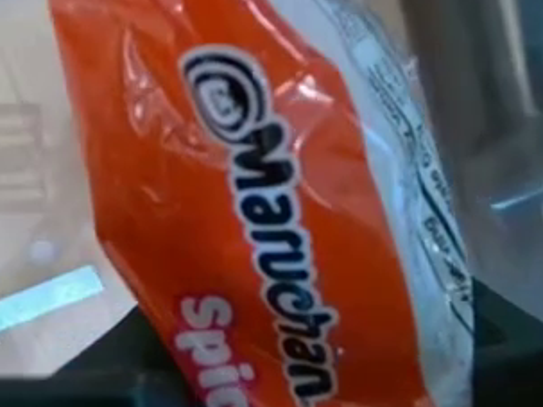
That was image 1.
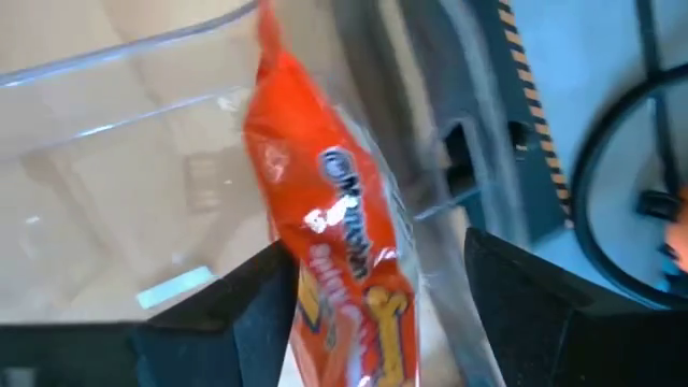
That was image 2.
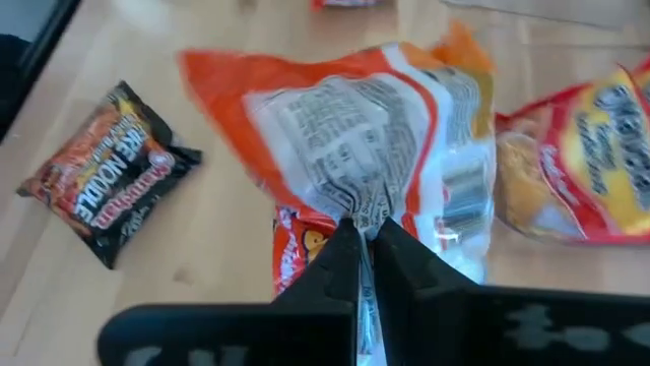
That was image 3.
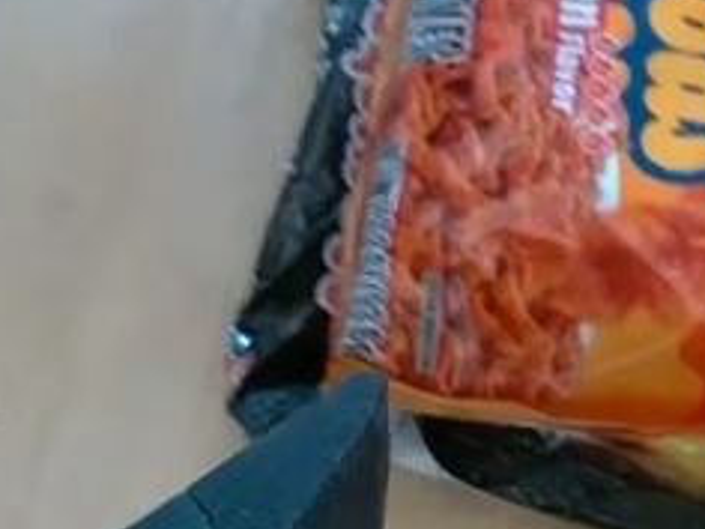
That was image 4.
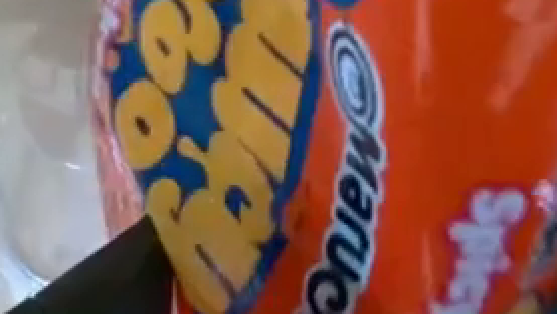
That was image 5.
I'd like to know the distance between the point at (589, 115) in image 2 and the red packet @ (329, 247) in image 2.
approx. 129.7 cm
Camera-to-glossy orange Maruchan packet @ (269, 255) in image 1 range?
approx. 5.7 cm
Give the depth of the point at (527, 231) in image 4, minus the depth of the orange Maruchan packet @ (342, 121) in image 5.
8.1 cm
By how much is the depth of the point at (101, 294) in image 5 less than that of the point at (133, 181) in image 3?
23.3 cm
